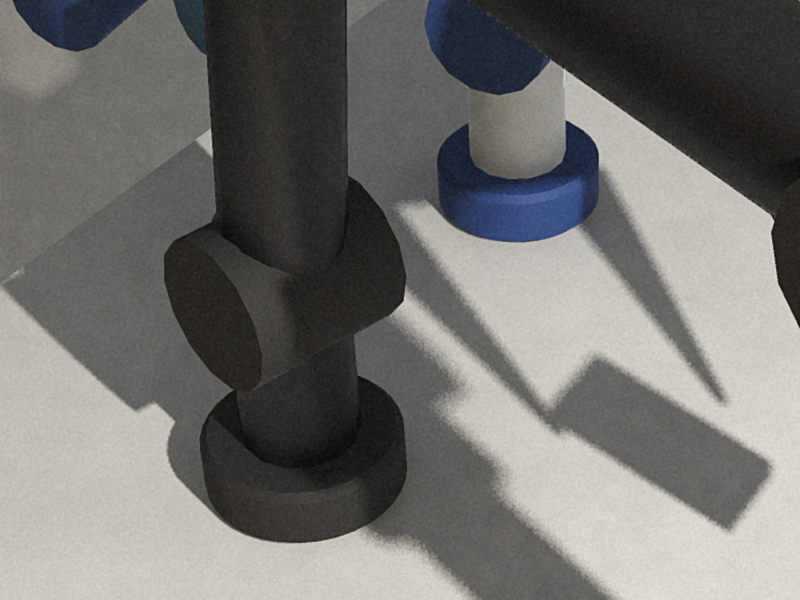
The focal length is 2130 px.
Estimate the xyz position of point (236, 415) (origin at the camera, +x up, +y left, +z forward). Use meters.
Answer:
(-0.061, 0.086, 1.117)

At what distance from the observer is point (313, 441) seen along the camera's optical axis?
1.072 metres

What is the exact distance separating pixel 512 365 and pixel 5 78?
2.194 meters

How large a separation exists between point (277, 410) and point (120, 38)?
2.342m

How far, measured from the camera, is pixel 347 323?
40.65 inches

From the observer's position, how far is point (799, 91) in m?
0.662

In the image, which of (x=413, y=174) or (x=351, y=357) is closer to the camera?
(x=351, y=357)

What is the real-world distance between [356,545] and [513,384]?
0.149 metres

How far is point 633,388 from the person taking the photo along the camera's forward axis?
1.171 m

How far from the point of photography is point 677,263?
1.257 m

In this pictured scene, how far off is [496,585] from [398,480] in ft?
0.268

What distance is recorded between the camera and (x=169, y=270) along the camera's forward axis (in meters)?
1.041

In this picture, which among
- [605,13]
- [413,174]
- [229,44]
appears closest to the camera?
[605,13]

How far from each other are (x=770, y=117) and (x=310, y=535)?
0.479m

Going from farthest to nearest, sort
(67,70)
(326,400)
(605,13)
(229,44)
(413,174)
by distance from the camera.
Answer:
1. (67,70)
2. (413,174)
3. (326,400)
4. (229,44)
5. (605,13)

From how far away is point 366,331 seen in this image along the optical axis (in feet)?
4.012

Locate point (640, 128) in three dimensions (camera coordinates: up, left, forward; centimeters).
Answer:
(11.1, -15.5, 137.2)

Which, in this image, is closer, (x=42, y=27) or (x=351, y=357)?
(x=351, y=357)

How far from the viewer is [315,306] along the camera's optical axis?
101.2 cm

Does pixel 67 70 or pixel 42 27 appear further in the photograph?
pixel 67 70

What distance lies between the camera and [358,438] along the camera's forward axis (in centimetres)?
109.8

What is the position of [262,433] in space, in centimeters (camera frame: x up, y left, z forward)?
(-6.7, 7.0, 107.5)

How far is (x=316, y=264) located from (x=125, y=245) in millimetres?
323
